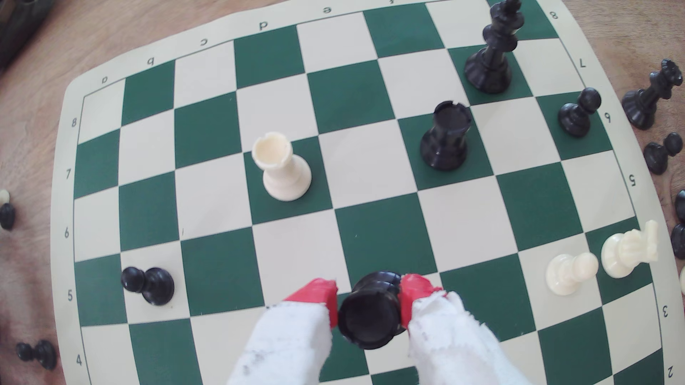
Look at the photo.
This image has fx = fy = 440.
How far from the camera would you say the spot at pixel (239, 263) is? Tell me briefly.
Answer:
18.7 cm.
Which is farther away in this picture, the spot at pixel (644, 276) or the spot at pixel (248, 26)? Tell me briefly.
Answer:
The spot at pixel (248, 26).
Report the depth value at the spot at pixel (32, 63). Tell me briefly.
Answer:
I'd say 24.8 cm.
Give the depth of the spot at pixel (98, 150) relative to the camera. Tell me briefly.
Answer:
Estimated at 21.2 cm.
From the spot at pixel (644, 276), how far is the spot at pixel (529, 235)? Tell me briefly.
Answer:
I'd say 7.3 cm.
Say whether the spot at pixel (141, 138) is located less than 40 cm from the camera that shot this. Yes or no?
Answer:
yes
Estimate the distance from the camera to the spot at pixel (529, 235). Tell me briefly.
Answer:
I'd estimate 18.5 cm.
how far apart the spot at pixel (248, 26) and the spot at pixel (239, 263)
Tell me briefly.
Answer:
~13.8 cm
